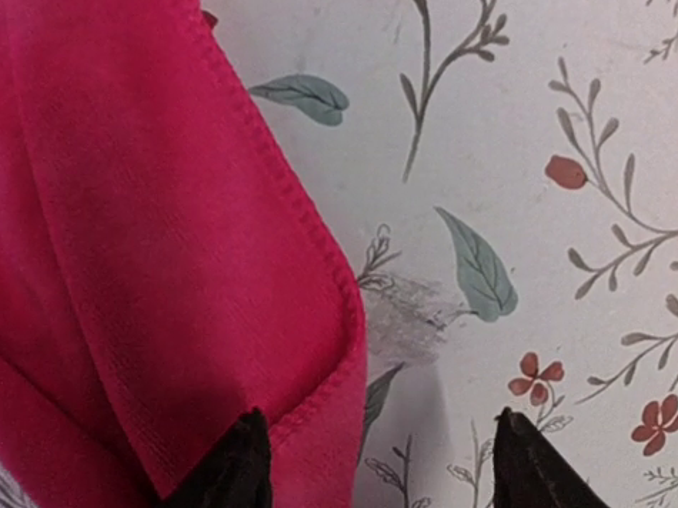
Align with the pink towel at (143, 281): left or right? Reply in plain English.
The pink towel at (143, 281) lies to the gripper's left.

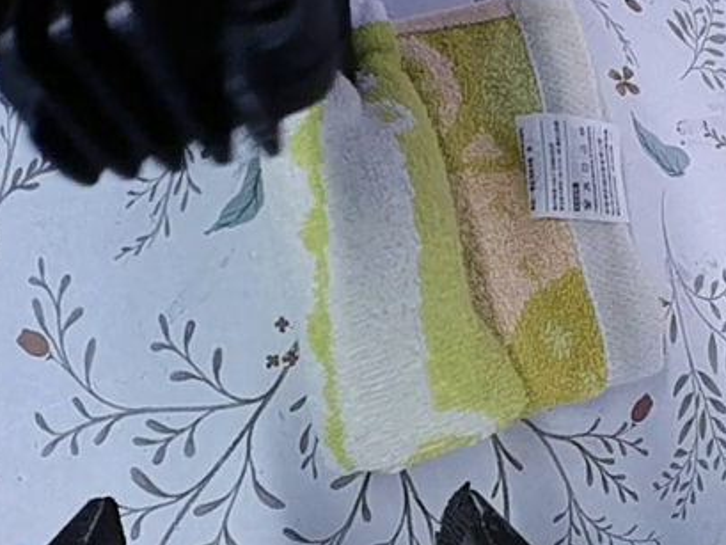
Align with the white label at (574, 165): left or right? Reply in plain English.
The white label at (574, 165) lies to the gripper's right.

